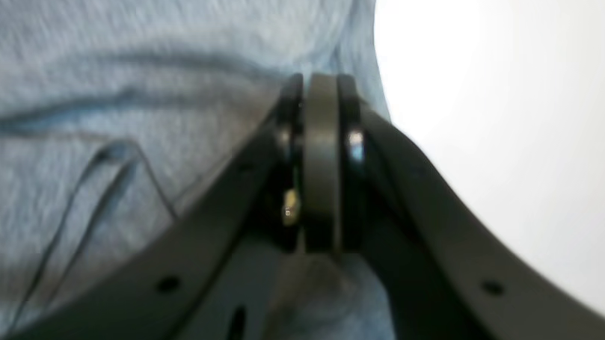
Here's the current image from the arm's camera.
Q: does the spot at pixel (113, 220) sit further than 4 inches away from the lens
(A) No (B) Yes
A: B
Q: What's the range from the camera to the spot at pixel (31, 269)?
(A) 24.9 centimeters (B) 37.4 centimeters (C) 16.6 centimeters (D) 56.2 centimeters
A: C
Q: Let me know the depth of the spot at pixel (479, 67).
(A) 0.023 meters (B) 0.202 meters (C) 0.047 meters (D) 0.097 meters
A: B
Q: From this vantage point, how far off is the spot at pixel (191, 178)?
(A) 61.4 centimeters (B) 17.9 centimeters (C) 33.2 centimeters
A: B
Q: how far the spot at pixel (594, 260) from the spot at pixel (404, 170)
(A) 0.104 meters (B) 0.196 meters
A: B
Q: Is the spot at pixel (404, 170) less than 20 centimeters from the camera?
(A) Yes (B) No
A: A
